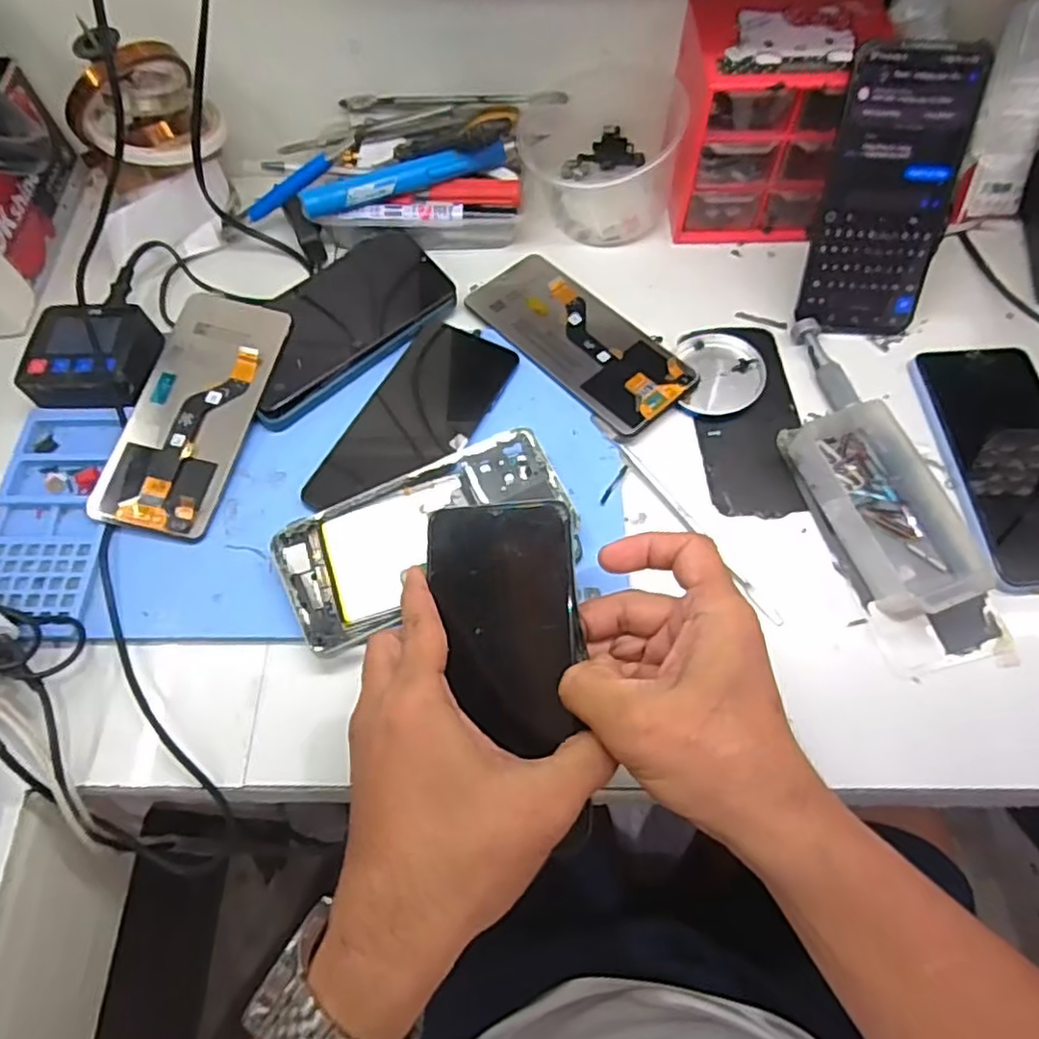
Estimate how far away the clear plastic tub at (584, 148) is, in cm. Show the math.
Edges: (603, 68), (602, 247)
Actual size across the line of sight ~ 13.7 cm
Apparent size = sqrt((603 - 602)**2 + (247 - 68)**2) = 179 px
Focal length ~ 670 px
Distance = focal length * actual size / apparent size = 670 * 13.7 / 179 = 51.3 cm
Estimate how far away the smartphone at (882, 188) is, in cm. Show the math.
Edges: (928, 41), (854, 333)
Actual size across the line of sight ~ 19.5 cm
Apparent size = sqrt((928 - 854)**2 + (333 - 41)**2) = 301 px
Distance = focal length * actual size / apparent size = 670 * 19.5 / 301 = 43.4 cm
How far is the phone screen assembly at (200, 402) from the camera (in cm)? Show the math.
Edges: (243, 303), (141, 530)
Actual size across the line of sight ~ 15.8 cm
Apparent size = sqrt((243 - 141)**2 + (530 - 303)**2) = 249 px
Distance = focal length * actual size / apparent size = 670 * 15.8 / 249 = 42.5 cm
